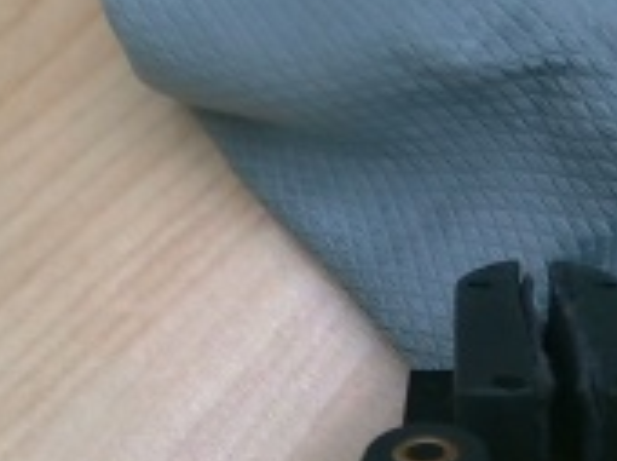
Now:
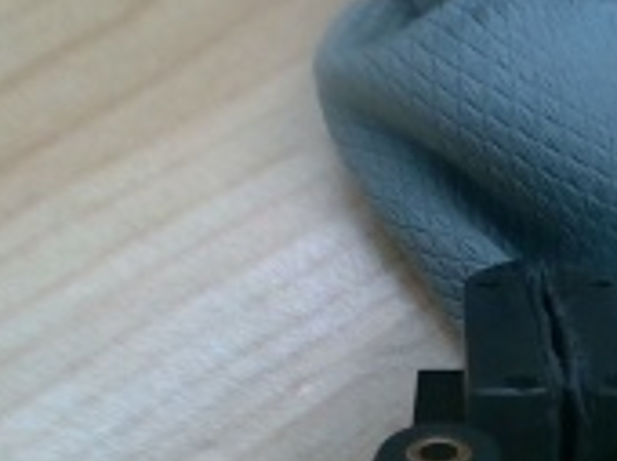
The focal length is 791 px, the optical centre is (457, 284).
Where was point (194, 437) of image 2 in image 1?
[124, 303]
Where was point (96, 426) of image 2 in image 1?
[50, 312]
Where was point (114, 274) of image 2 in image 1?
[45, 203]
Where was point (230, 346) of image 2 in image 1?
[141, 234]
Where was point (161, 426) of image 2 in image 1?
[99, 301]
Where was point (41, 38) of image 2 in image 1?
out of view
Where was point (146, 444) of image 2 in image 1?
[90, 316]
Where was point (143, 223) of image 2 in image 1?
[60, 162]
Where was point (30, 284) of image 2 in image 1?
out of view
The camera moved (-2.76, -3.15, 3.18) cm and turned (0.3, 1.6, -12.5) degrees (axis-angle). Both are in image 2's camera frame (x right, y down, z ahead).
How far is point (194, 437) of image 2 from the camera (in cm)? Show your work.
Match in image 1: (124, 303)
Lens distortion: small
Corrected for the turn = (124, 303) rotated by (-0.3, -1.6, 12.5) degrees = (101, 232)
Disparity in y = 232 - 437 = -205 px
Pixels from centre = 232 - 284 = -52 px
Depth = (focal length * move down - pixels from centre * move ahead) / disparity = (791 * (-3.15) - (-52) * 3.18) / (-205) = (-2491.65 - (-165.36)) / (-205) = -2326.29 / (-205) = 11.3 cm
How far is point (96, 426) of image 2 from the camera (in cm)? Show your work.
Match in image 1: (50, 312)
Lens distortion: small
Corrected for the turn = (50, 312) rotated by (-0.3, -1.6, 12.5) degrees = (25, 224)
Disparity in y = 224 - 426 = -202 px
Pixels from centre = 224 - 284 = -60 px
Depth = (focal length * move down - pixels from centre * move ahead) / disparity = (791 * (-3.15) - (-60) * 3.18) / (-202) = (-2491.65 - (-190.8)) / (-202) = -2300.85 / (-202) = 11.4 cm
